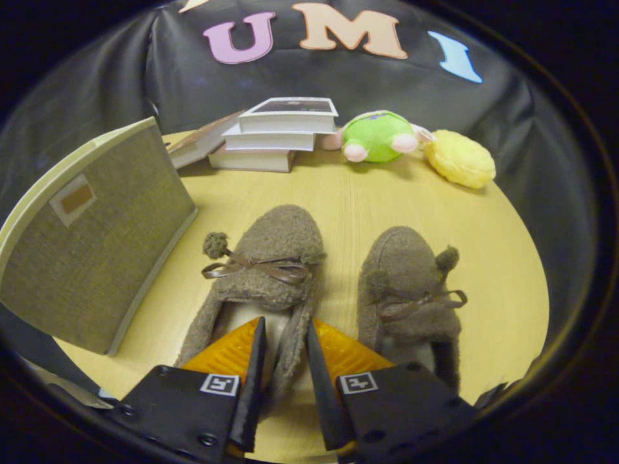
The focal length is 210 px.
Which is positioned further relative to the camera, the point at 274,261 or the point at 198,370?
the point at 274,261

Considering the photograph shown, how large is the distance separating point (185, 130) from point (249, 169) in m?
0.71

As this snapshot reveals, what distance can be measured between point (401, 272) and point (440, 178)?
0.35m

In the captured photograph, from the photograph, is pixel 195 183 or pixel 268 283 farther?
pixel 195 183

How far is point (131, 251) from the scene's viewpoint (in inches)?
6.62

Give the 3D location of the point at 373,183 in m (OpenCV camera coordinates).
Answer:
(0.109, -0.094, 0.336)

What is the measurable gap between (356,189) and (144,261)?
31.7 centimetres

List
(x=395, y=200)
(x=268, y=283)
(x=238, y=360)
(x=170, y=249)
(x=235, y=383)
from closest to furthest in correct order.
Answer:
(x=235, y=383) → (x=238, y=360) → (x=268, y=283) → (x=170, y=249) → (x=395, y=200)

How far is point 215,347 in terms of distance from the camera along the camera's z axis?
9.2 cm

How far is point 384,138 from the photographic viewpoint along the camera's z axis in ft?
1.06

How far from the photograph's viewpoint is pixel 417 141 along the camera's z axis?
1.001ft

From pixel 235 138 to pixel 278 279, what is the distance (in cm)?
31.0

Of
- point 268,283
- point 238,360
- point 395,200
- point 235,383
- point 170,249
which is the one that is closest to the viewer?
point 235,383

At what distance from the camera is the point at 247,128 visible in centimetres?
30.9

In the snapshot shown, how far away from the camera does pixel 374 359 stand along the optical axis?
83mm

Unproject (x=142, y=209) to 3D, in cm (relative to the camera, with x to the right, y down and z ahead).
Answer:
(-17.9, -3.1, 17.7)

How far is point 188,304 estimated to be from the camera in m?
0.18

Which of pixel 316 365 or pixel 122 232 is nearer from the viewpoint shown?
pixel 316 365

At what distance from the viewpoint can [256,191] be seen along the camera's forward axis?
31.2cm

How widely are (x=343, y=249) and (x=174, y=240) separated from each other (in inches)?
8.42

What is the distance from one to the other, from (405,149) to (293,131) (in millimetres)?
191

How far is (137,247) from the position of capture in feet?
0.58

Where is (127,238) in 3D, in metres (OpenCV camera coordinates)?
(-0.188, 0.006, 0.160)
